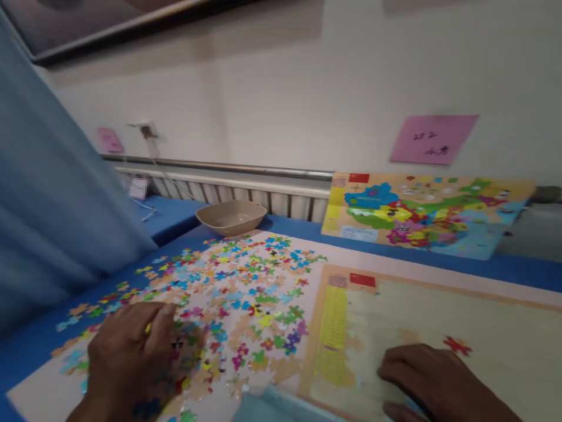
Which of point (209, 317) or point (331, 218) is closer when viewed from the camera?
point (209, 317)

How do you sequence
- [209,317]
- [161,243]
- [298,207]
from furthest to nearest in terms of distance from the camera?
1. [298,207]
2. [161,243]
3. [209,317]

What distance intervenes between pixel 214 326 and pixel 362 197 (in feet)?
1.76

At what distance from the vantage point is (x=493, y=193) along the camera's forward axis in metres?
0.45

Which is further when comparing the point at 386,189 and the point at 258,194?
the point at 258,194

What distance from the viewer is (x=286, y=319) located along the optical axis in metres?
0.33

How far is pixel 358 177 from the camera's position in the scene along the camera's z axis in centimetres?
53.9

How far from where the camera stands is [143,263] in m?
0.49

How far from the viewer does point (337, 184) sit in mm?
559

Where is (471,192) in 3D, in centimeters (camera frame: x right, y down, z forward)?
(45.4, -5.8, 45.1)

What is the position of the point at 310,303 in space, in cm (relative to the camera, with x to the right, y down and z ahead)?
(6.0, 24.6, 36.7)

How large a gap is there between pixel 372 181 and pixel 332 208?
0.493ft

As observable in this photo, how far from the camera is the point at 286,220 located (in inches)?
28.14

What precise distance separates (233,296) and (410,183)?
0.57m

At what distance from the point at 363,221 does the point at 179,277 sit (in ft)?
1.77

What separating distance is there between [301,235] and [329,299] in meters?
0.27

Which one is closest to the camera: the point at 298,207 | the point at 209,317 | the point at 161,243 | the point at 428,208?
the point at 209,317

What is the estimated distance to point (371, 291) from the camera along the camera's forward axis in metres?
0.39

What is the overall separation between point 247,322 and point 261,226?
0.39 metres

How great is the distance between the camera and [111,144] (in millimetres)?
910

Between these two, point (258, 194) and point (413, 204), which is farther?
point (258, 194)

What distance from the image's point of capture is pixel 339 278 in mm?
423

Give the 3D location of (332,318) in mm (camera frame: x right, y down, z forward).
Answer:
(93, 261, 335)
